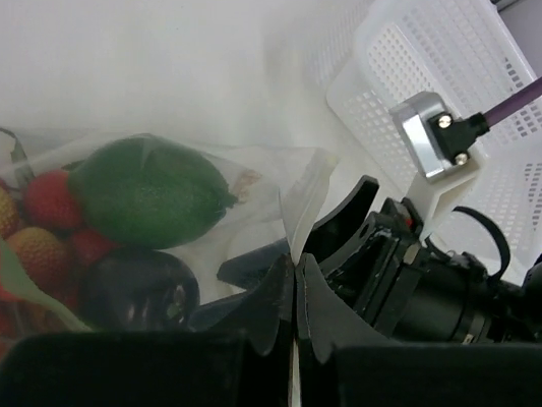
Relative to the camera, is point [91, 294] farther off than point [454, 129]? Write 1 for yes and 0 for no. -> 1
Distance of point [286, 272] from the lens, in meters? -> 0.121
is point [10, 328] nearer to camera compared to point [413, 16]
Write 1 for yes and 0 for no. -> 1
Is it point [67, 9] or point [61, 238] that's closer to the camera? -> point [61, 238]
